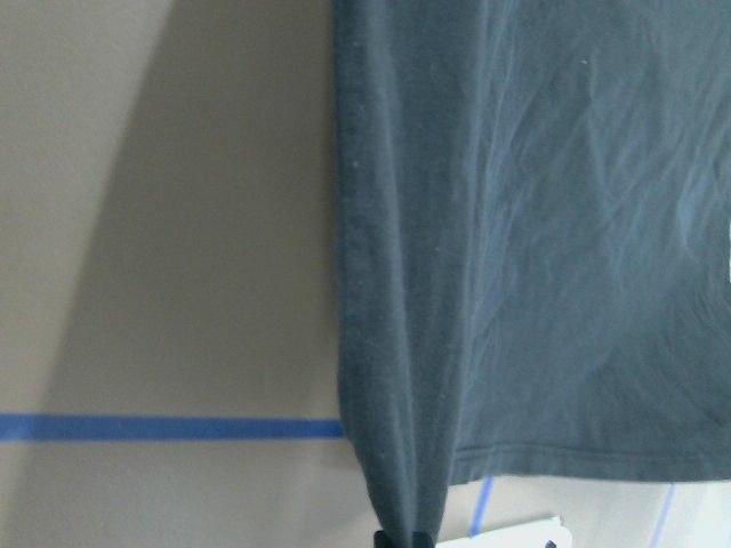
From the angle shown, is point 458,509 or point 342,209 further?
point 458,509

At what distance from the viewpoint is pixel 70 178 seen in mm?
170

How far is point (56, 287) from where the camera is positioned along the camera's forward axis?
0.174 metres

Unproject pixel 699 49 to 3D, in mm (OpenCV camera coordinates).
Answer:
(264, -180, 418)

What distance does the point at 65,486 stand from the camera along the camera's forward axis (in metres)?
0.189

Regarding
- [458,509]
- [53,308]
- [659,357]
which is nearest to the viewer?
[53,308]

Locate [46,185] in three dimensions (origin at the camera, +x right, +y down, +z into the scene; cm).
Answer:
(-10.0, -2.9, 16.6)

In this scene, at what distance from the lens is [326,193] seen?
0.748 ft

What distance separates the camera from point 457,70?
24.5cm

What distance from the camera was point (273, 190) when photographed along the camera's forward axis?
21.3cm

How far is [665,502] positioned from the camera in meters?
0.611

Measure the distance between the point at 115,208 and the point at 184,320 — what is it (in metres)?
0.048

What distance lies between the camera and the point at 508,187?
12.05 inches

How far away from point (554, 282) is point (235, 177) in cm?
23.7

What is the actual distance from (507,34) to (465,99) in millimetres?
56

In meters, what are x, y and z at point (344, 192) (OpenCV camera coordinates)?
(-0.009, -0.036, 0.223)

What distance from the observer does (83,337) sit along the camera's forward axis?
0.599ft

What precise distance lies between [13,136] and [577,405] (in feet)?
1.290

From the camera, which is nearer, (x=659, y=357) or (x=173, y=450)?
(x=173, y=450)

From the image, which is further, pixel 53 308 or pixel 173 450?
pixel 173 450

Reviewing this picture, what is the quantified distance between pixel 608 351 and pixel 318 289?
28.9cm

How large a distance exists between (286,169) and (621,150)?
0.271m

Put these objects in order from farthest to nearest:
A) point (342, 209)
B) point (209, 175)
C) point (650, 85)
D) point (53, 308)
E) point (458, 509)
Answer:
point (650, 85), point (458, 509), point (342, 209), point (209, 175), point (53, 308)
